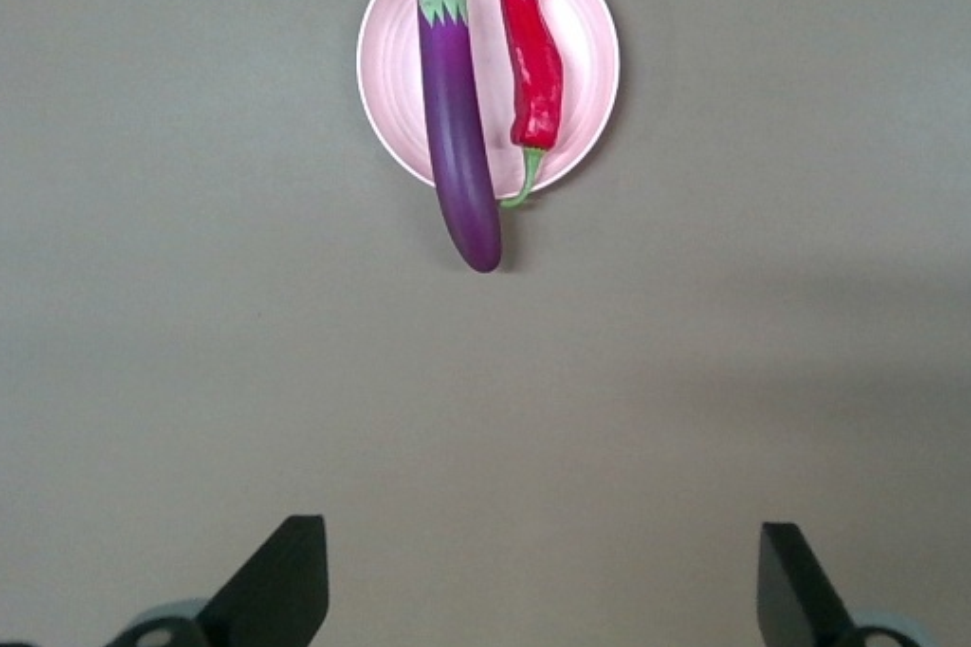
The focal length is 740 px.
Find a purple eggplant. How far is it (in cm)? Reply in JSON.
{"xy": [459, 109], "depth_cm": 52.4}
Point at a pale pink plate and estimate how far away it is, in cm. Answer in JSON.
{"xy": [581, 33], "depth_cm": 55.5}
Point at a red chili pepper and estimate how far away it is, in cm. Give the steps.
Pixel: (533, 61)
Opposite edges: (514, 87), (562, 87)
Apparent span = 562 − 514 = 48 px
Actual span ≈ 3.5 cm
Depth = focal length × actual span ÷ apparent span = 740 × 3.5 ÷ 48 = 54.0 cm
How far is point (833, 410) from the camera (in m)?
0.60
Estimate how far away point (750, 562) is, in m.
0.61
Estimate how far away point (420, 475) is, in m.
0.62
